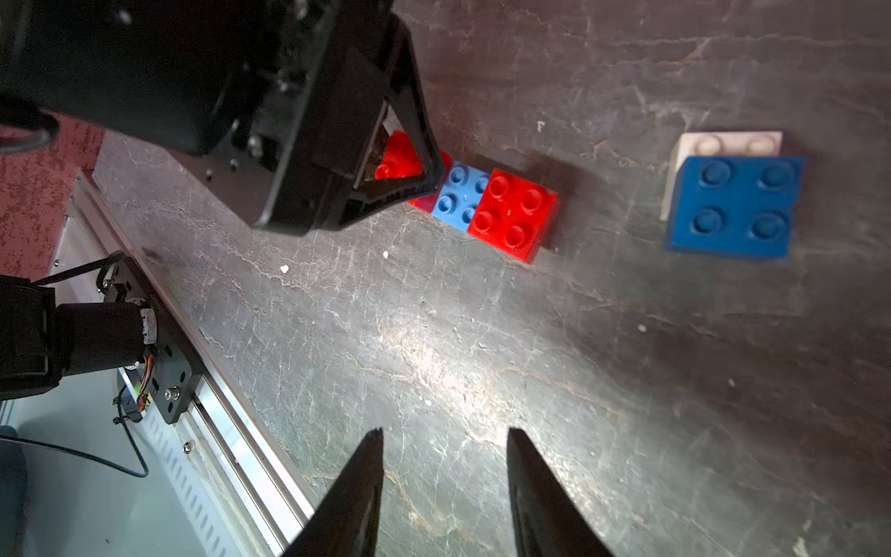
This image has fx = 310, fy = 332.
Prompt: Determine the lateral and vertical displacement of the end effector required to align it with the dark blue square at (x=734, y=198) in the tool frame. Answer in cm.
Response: Shift 10.3cm to the right and 6.0cm up.

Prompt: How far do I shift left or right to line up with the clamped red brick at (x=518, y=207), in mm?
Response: 35mm to the right, approximately.

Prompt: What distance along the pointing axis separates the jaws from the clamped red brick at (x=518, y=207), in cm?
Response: Looks like 7.9cm.

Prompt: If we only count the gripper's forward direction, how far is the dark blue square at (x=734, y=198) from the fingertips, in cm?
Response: Roughly 4.8cm.

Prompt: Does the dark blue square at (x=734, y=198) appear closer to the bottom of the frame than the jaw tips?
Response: No.

